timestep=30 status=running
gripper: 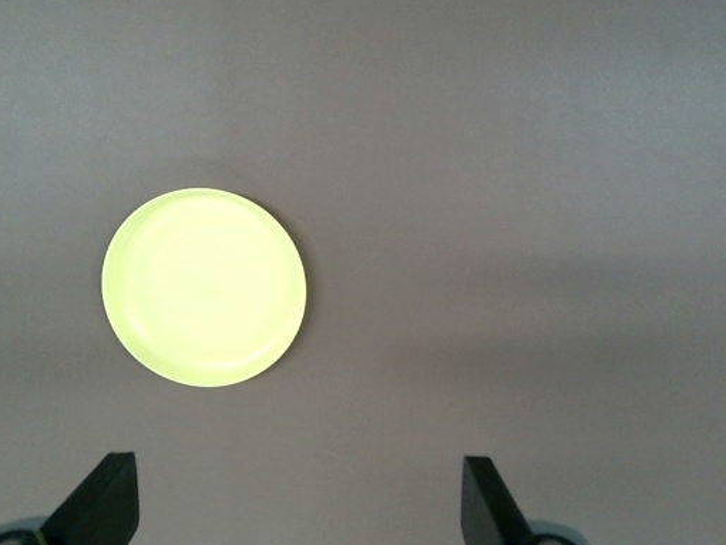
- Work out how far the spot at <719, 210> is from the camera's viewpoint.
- 0.520 m.
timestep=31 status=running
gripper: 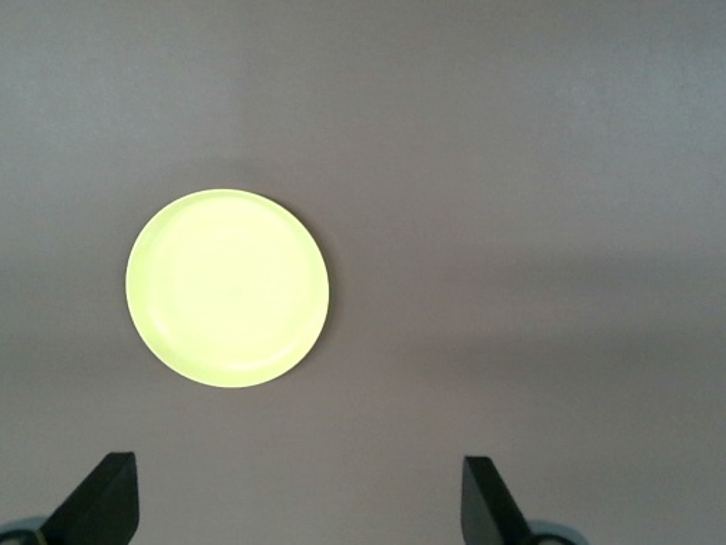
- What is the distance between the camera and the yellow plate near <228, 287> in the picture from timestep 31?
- 0.510 m.
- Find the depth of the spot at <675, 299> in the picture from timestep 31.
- 0.518 m.
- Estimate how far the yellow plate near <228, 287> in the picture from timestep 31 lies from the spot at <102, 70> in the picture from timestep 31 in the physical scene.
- 0.223 m.
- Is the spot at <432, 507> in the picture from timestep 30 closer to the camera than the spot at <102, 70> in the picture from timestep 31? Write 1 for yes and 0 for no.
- 0
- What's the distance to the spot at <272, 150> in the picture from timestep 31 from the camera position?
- 0.490 m.
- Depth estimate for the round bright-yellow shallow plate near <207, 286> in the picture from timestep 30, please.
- 0.509 m.
